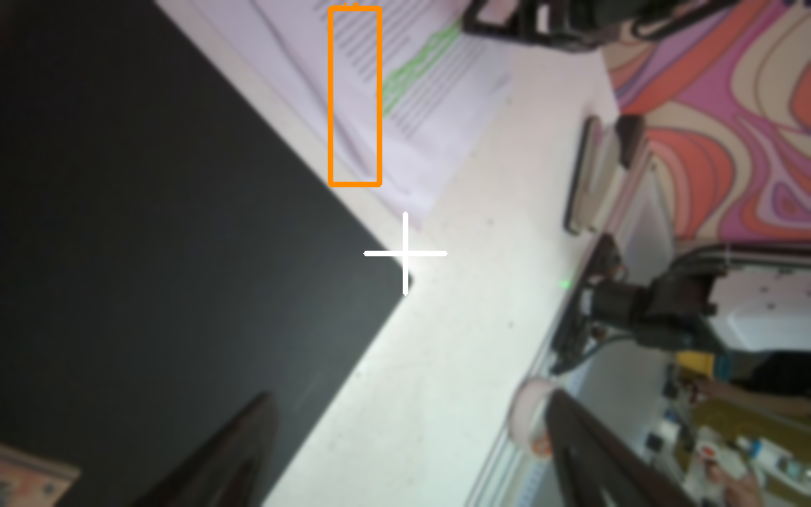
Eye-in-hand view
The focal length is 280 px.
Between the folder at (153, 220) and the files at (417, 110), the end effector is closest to the folder.
